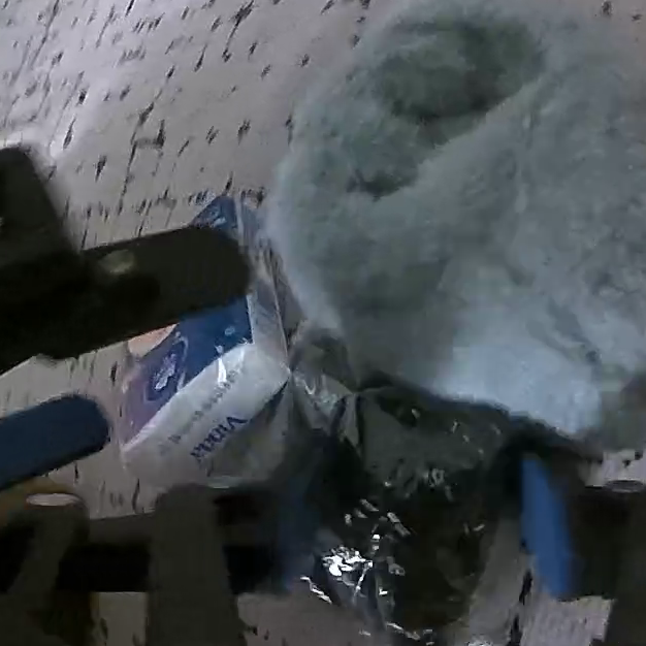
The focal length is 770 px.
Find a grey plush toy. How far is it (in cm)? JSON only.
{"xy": [486, 206], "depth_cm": 11.5}
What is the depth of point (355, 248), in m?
0.125
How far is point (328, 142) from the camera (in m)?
0.137
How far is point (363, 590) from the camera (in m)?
0.124
